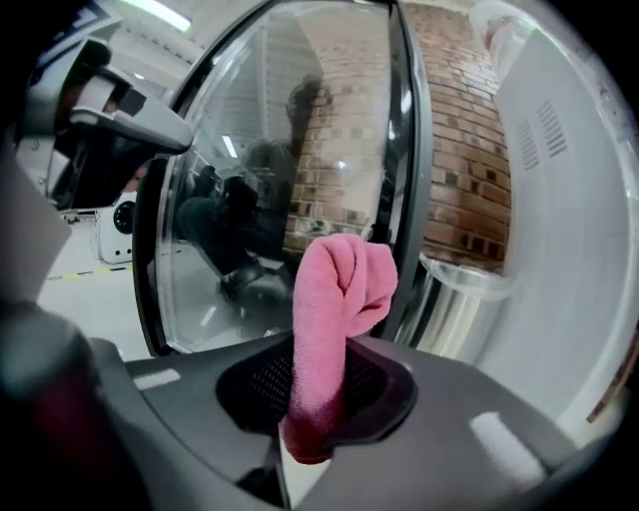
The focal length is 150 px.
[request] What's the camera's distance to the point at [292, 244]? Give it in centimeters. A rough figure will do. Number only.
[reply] 55
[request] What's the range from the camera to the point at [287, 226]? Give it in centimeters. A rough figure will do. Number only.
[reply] 55
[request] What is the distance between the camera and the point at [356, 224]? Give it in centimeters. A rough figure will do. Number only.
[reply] 47
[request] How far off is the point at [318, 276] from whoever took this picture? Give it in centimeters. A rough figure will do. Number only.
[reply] 9
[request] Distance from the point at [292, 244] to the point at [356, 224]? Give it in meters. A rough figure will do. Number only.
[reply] 0.24
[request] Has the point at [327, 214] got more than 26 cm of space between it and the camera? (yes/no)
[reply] Yes.
